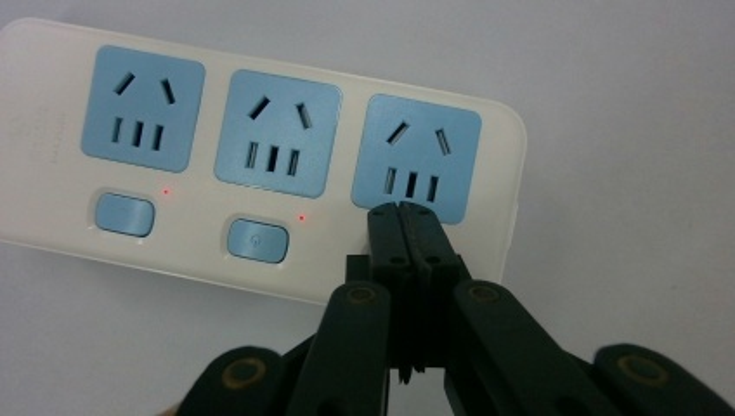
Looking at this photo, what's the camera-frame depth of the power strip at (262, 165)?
113 mm.
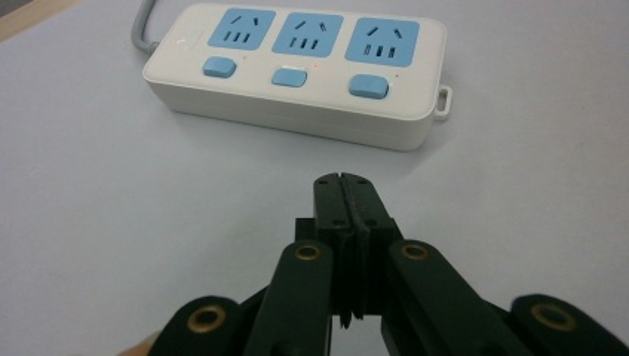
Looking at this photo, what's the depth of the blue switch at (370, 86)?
156 mm.
